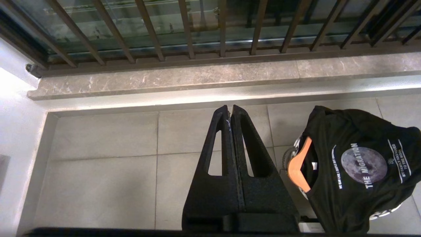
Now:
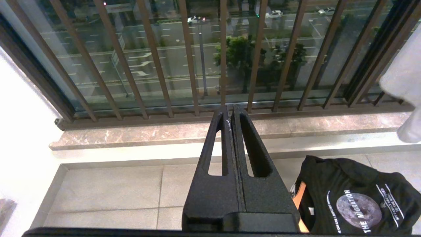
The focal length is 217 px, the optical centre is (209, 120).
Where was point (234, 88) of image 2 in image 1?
[236, 21]
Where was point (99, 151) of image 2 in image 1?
[87, 99]
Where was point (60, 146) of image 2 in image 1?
[40, 96]
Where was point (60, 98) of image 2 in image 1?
[23, 39]
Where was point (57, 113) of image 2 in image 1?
[26, 58]
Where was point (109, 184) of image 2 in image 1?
[103, 132]
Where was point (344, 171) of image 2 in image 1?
[355, 124]
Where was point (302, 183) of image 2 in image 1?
[308, 138]
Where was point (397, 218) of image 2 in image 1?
[403, 175]
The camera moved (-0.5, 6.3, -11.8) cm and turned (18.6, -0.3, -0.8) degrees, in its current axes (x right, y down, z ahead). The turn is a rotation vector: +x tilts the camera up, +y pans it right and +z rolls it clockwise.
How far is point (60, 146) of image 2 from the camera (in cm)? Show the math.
In image 1: (40, 96)
Lens distortion: small
Without the rotation = (40, 96) rotated by (-18.6, 0.3, 0.8) degrees = (39, 165)
Disparity in x = 39 - 60 = -21 px
Pixels from centre = 39 - 209 = -170 px
Depth = (focal length · move right - pixels from centre · move ahead) / disparity = (217 · (-0.5) - (-170) · (-11.8)) / (-21) = (-108.5 - 2006) / (-21) = -2114.5 / (-21) = 100.7 cm
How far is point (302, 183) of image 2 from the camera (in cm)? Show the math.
In image 1: (308, 138)
Lens distortion: small
Without the rotation = (308, 138) rotated by (-18.6, 0.3, 0.8) degrees = (317, 215)
Disparity in y = 215 - 183 = 32 px
Pixels from centre = 215 - 120 = 95 px
Depth = (focal length · move down - pixels from centre · move ahead) / disparity = (217 · 6.3 - 95 · (-11.8)) / 32 = (1367.1 - (-1121)) / 32 = 2488.1 / 32 = 77.8 cm
